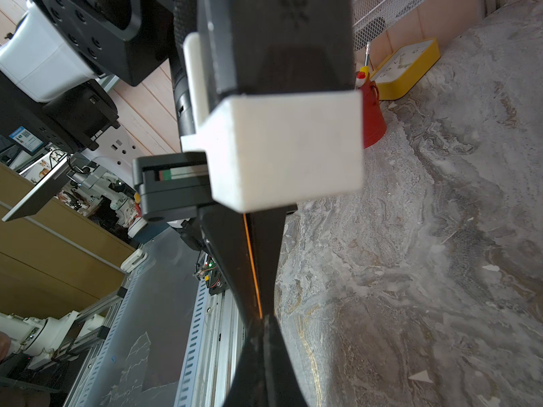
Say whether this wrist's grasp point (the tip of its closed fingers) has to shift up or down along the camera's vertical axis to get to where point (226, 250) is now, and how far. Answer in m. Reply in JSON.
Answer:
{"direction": "up", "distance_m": 0.027}

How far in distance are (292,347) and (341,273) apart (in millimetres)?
124

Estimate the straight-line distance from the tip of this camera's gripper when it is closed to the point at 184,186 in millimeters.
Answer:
70

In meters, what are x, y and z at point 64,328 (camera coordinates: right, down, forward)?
(-0.734, 0.415, 0.791)

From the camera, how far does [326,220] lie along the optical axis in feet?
1.45

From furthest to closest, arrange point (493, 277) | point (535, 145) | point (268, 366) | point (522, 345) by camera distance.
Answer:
1. point (535, 145)
2. point (493, 277)
3. point (522, 345)
4. point (268, 366)

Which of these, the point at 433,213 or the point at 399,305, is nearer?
the point at 399,305

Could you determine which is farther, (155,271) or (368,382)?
(155,271)

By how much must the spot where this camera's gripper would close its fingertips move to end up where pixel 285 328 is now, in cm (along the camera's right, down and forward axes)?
(2.3, 13.2, 26.2)

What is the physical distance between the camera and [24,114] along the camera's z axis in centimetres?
27.9

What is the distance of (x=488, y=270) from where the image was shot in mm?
258

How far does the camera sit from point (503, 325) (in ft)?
0.74

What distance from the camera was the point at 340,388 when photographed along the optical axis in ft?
0.89

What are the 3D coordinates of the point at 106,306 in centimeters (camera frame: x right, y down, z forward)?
(-56.8, 33.1, 76.8)

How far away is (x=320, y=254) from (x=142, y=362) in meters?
0.46

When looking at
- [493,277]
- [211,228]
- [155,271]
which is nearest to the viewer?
[211,228]

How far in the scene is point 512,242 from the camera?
0.26 m

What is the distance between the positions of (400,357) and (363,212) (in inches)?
8.14

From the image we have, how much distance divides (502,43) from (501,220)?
1.299 feet

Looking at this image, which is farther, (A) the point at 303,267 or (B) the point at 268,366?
(A) the point at 303,267

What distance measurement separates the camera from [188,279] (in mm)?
599

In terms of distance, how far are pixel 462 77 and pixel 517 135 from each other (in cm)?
19.7

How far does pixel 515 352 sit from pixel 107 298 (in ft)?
3.21

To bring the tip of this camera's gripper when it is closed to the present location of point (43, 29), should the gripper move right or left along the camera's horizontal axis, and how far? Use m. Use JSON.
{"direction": "left", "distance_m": 0.188}

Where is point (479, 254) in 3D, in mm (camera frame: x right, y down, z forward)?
(240, 55, 271)

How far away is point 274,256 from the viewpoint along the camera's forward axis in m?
0.11

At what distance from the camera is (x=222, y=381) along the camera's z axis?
1.201 feet
